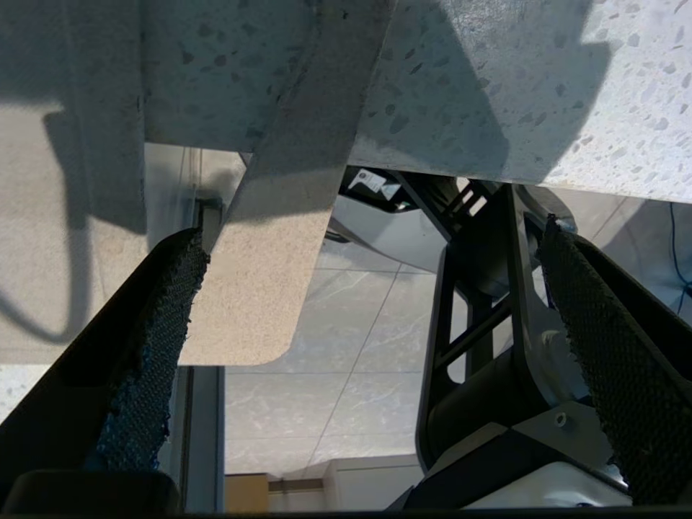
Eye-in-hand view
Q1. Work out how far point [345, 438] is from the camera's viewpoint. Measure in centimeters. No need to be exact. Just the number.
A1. 238

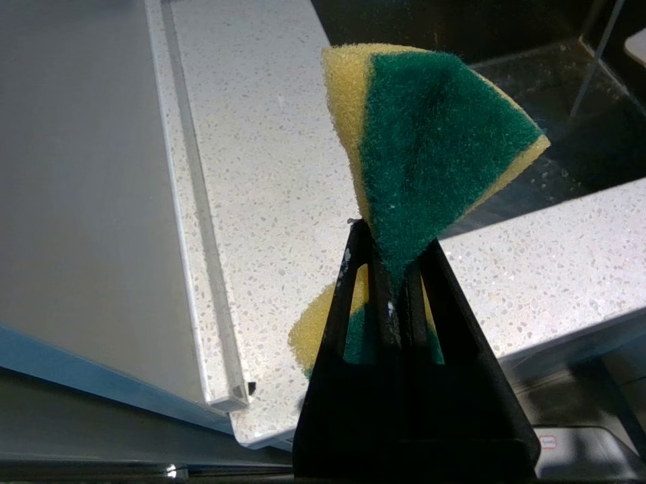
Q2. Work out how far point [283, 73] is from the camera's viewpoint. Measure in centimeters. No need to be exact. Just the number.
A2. 45

